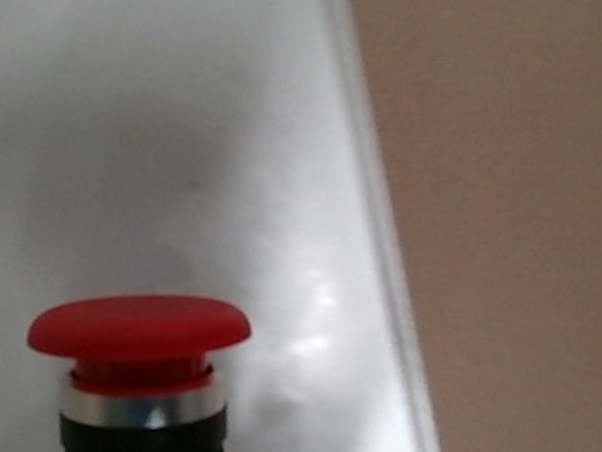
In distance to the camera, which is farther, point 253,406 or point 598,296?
point 598,296

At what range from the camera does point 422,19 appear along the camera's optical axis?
326 mm

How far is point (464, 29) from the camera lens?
329 mm

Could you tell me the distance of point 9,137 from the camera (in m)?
0.17

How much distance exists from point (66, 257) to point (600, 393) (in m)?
0.25

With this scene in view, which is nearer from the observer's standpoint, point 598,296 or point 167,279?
point 167,279

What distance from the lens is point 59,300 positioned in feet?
0.55

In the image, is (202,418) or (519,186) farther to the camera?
(519,186)

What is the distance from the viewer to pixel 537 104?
1.091ft

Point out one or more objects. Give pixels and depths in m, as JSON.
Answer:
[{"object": "red button", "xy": [139, 402], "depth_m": 0.129}]

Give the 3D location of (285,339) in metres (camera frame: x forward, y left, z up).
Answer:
(0.174, 0.004, -0.025)

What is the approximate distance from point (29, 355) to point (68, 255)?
0.02 metres

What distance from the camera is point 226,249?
172mm

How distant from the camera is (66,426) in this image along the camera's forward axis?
132 millimetres

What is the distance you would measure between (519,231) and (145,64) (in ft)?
0.67

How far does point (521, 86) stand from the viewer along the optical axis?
1.088 ft

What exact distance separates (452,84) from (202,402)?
0.23 metres

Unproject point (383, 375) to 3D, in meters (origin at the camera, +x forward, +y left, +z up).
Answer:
(0.177, -0.018, -0.033)
